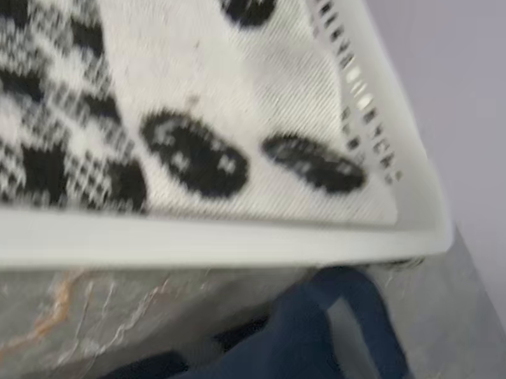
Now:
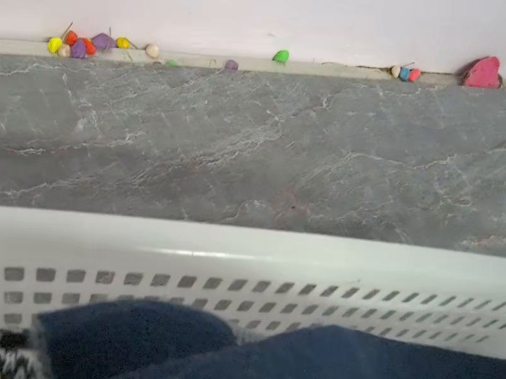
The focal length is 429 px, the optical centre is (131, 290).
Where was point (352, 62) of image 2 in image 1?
out of view
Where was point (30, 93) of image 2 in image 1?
out of view
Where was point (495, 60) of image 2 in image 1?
out of view
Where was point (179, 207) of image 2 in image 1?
out of view
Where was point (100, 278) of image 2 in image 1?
out of view
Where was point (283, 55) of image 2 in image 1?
out of view
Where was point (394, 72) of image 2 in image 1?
out of view
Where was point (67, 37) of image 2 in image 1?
out of view
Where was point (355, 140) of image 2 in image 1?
out of view
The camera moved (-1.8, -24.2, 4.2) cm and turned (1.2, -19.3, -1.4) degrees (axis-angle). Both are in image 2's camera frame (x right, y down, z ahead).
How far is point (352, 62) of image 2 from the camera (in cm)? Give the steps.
Match in image 1: out of view, so can't triangulate
Depth ≈ 40.5 cm
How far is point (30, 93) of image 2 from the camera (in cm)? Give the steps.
Match in image 1: out of view, so can't triangulate
Depth ≈ 27.9 cm
